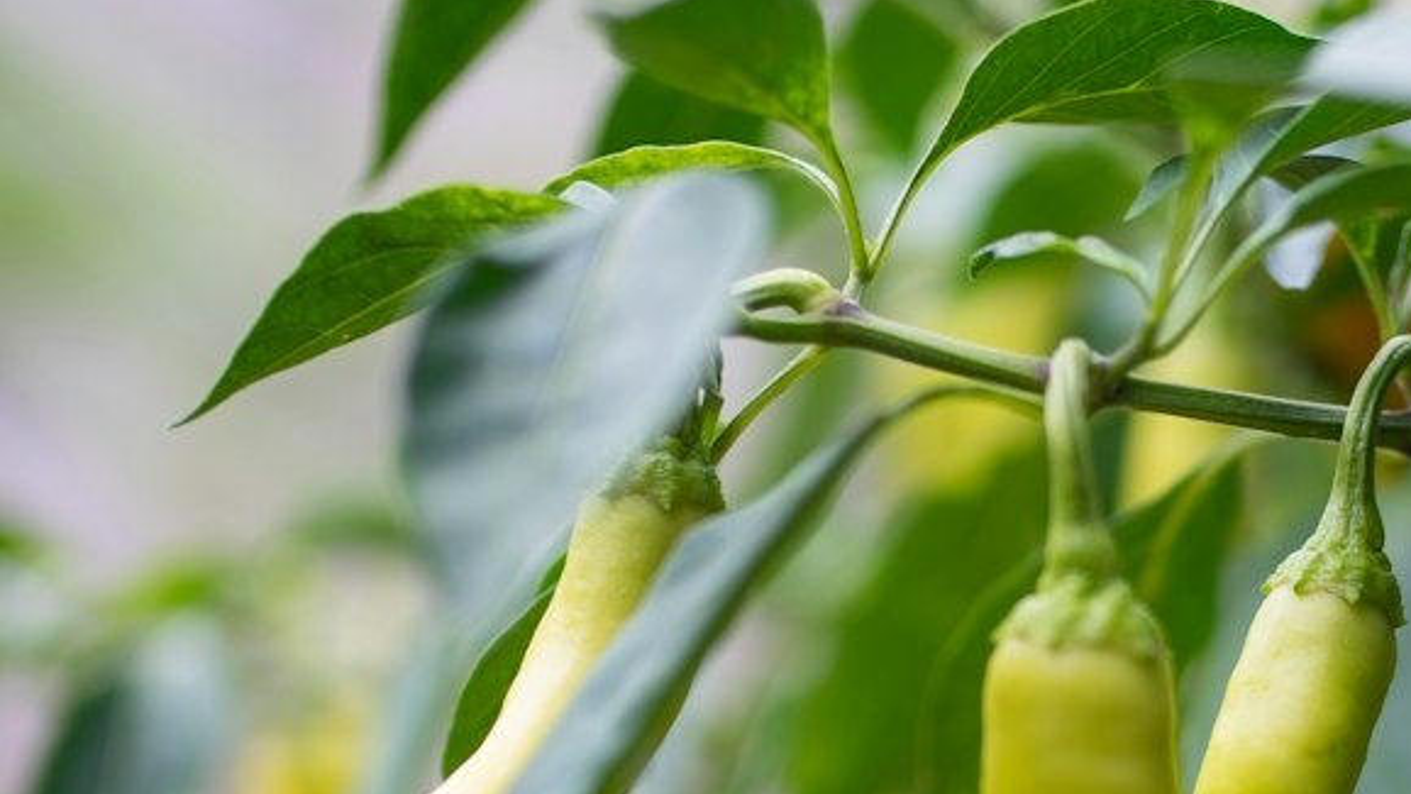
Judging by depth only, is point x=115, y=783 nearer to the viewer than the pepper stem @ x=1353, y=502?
No.
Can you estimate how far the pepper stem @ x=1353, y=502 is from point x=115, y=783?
11.5 inches.
